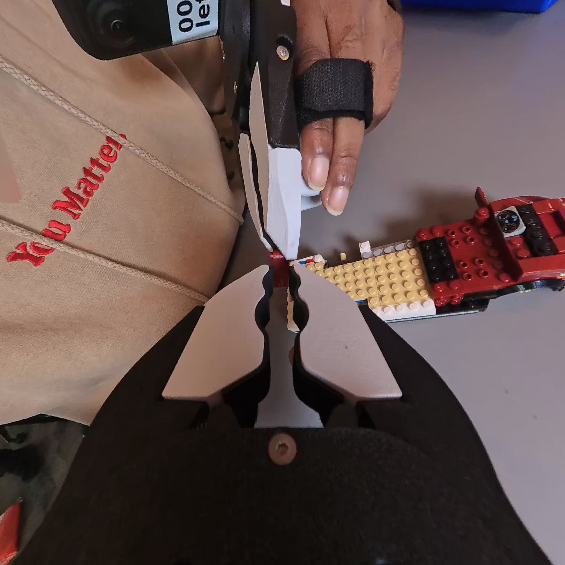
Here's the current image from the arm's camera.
the spot at pixel 221,410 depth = 0.06 m
spatial distance the spot at pixel 523,383 to the spot at pixel 226,31 = 0.27 m
point-to-point distance the spot at pixel 122,186–the spot at pixel 458,353 = 0.28 m
the spot at pixel 523,383 depth value = 0.13 m
distance camera to the spot at pixel 226,31 = 0.14 m
farther-by the spot at pixel 122,186 vs the spot at pixel 458,353 = 0.04 m
camera range to the spot at pixel 73,406 = 0.21 m
